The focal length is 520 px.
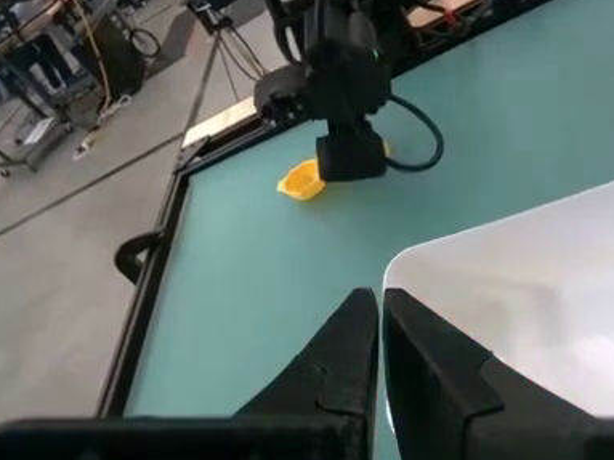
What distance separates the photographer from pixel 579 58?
503 mm

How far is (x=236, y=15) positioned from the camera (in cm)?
112.2

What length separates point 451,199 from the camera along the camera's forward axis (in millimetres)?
470

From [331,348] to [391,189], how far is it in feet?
1.512

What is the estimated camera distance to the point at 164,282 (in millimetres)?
640

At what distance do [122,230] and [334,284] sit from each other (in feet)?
8.635

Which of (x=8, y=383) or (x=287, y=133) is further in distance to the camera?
(x=8, y=383)

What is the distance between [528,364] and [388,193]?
0.238m

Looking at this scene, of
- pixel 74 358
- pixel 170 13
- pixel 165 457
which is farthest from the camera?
pixel 170 13

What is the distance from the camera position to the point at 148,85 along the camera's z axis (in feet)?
14.426

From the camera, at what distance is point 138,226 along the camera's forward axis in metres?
2.834

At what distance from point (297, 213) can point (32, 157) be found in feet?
15.149

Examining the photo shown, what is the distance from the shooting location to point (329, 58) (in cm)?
36.0

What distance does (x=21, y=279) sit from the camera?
3144 mm

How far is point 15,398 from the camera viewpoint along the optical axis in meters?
2.356

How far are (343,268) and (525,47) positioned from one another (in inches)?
12.83

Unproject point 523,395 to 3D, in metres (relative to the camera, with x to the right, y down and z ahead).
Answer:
(0.026, 0.020, 0.062)

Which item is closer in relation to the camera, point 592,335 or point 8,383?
point 592,335

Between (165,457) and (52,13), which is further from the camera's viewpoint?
(52,13)

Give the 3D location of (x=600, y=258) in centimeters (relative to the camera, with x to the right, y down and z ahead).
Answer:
(19.2, 1.9, 32.9)

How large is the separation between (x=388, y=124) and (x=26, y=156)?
4612mm

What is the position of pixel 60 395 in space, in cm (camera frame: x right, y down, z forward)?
(-101.4, 68.0, 219.4)

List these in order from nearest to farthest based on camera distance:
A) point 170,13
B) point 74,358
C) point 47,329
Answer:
point 74,358 < point 47,329 < point 170,13
